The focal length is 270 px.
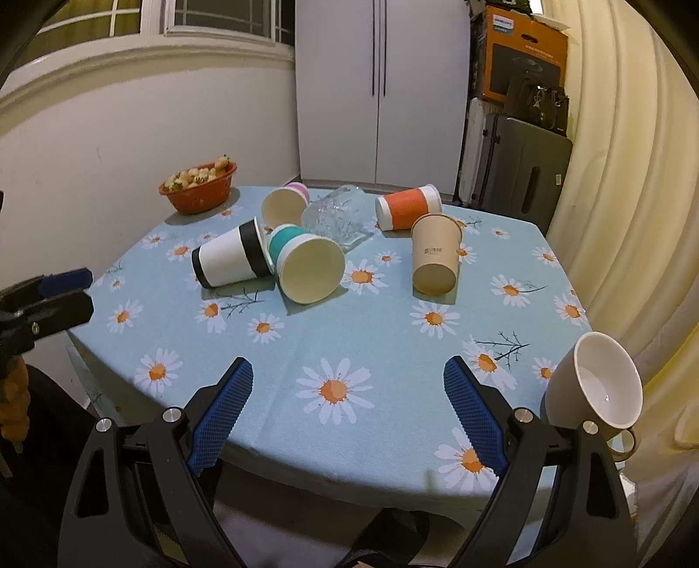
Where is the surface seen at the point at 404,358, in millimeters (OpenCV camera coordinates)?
(55, 64, 244)

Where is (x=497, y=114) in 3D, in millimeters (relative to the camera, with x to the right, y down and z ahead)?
(668, -778, 854)

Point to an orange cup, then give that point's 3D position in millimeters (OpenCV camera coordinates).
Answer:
(406, 206), at (91, -125, 381)

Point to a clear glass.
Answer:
[335,216]

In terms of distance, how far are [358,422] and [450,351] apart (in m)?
0.12

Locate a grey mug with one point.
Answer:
(596, 387)

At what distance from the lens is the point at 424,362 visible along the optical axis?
23.9 centimetres

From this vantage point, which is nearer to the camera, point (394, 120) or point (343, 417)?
point (343, 417)

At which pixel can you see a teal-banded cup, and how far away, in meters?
(306, 264), 0.271 meters

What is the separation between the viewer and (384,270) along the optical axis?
343 mm

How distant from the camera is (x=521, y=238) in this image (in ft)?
1.37

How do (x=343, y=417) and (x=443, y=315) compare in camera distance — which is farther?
(x=443, y=315)

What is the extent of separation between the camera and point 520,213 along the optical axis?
0.98m

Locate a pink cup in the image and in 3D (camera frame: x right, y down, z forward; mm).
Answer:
(285, 206), at (-93, -128, 391)

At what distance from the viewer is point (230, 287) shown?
1.049ft

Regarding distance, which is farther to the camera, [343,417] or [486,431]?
[343,417]

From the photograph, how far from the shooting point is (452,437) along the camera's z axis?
181 millimetres

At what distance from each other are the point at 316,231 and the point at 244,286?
11.9cm

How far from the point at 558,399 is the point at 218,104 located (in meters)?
1.28

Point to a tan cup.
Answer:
(436, 254)

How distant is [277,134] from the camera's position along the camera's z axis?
1.32 meters

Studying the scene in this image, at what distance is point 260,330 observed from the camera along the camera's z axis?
269 millimetres

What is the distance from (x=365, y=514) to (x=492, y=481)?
42.7 centimetres
